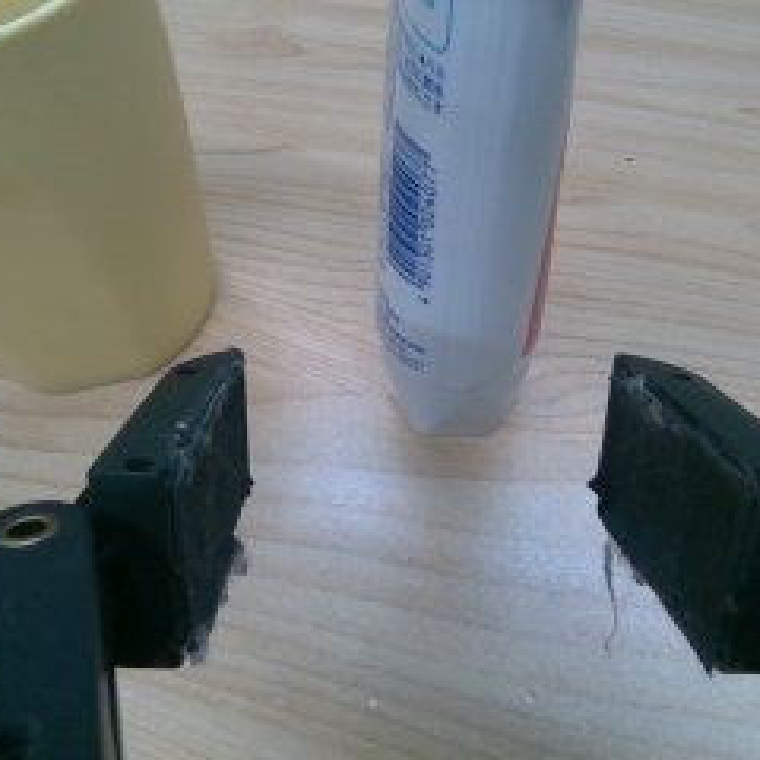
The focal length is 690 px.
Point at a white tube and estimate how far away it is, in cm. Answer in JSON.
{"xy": [479, 74], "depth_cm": 10.3}
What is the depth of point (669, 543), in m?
0.086
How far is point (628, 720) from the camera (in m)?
0.140
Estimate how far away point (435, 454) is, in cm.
17.6
